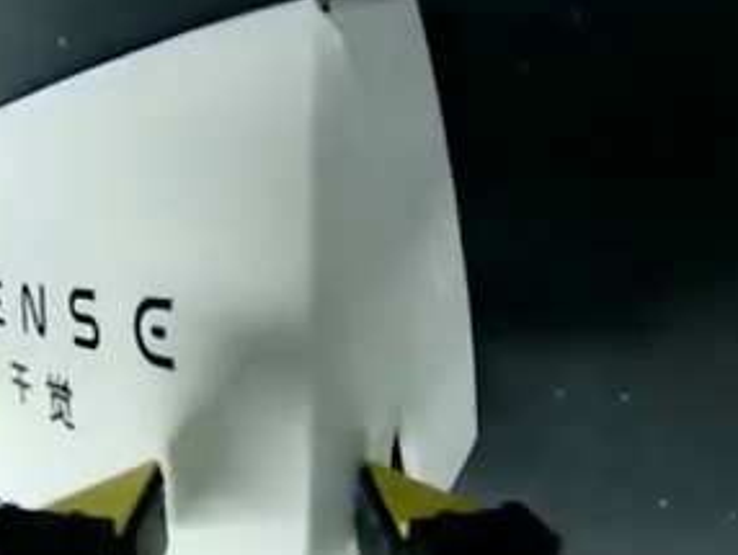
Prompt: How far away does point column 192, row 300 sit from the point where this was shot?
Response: around 9.2 cm

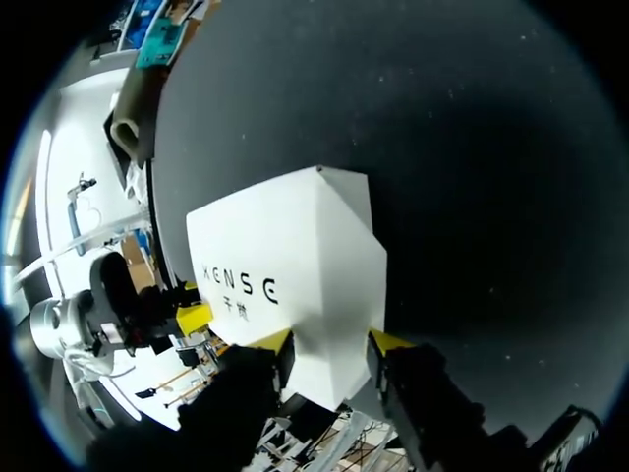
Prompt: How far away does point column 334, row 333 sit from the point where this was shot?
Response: around 10.2 cm

